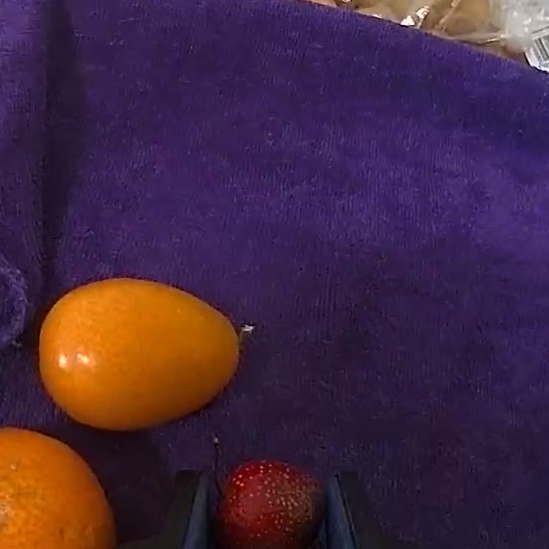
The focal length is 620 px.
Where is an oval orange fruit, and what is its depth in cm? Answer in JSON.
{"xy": [133, 351], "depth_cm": 11.5}
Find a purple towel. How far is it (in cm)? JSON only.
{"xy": [425, 201], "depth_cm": 18.5}
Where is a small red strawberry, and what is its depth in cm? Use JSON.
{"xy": [267, 515], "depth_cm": 11.2}
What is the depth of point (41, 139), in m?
0.149
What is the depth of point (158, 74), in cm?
17.4
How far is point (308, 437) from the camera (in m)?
0.139
